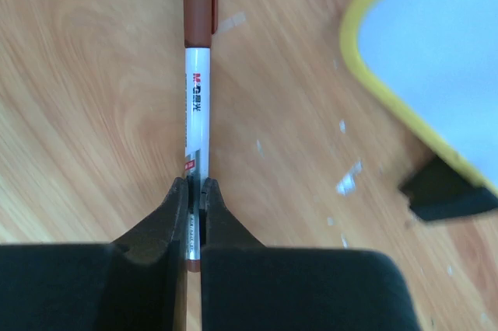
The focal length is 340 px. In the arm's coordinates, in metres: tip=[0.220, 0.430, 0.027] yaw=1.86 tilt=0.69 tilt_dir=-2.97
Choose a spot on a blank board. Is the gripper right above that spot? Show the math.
Blank board: at (461, 51)
Spot straight below the gripper: (197, 183)
Offset right in the image ≈ 0.076 m
Offset up in the image ≈ 0.055 m
Image right, in the arm's axes = (cos(yaw), sin(yaw)) = (cos(1.86), sin(1.86)) = (-0.285, 0.958)
Image up, in the arm's axes = (-sin(yaw), cos(yaw)) = (-0.958, -0.285)
Move = offset right × image right + offset up × image up = 0.076 × (-0.285, 0.958) + 0.055 × (-0.958, -0.285) = (-0.074, 0.057) m
New position = tip + move = (0.220, 0.430) + (-0.074, 0.057) = (0.146, 0.487) m
Length of the move = √((-0.074)² + 0.057²) = 0.093 m
Lined up (within 0.02 m)? 0.093 ≥ 0.02, so no
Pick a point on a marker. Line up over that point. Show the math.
Marker: at (198, 82)
Spot straight below the gripper: (197, 183)
Offset right in the image ≈ 0.000 m
Offset up in the image ≈ 0.046 m
Image right, in the arm's axes = (cos(yaw), sin(yaw)) = (cos(1.86), sin(1.86)) = (-0.285, 0.958)
Image up, in the arm's axes = (-sin(yaw), cos(yaw)) = (-0.958, -0.285)
Move = offset right × image right + offset up × image up = 0.000 × (-0.285, 0.958) + 0.046 × (-0.958, -0.285) = (-0.044, -0.013) m
New position = tip + move = (0.220, 0.430) + (-0.044, -0.013) = (0.176, 0.417) m
Length of the move = √((-0.044)² + (-0.013)²) = 0.046 m
Lined up already (within 0.02 m)? 0.046 ≥ 0.02, so no
